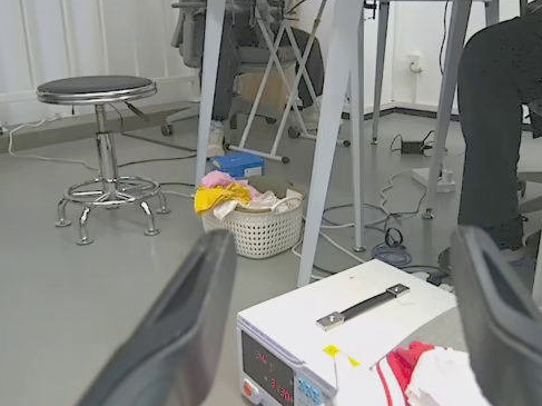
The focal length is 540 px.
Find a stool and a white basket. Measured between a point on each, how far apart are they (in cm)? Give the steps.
Stool: pixel (116, 190), depth ≈ 170.0 cm
White basket: pixel (264, 231), depth ≈ 144.5 cm
Gap in the image plane ≈ 50.7 cm
Depth gap = 170.0 - 144.5 = 25.5 cm
Distance = √(gap in the image plane² + depth gap²) = √(50.7² + 25.5²) = 56.8 cm
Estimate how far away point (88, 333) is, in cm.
121.0
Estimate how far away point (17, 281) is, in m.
1.436
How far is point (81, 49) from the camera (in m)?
2.773
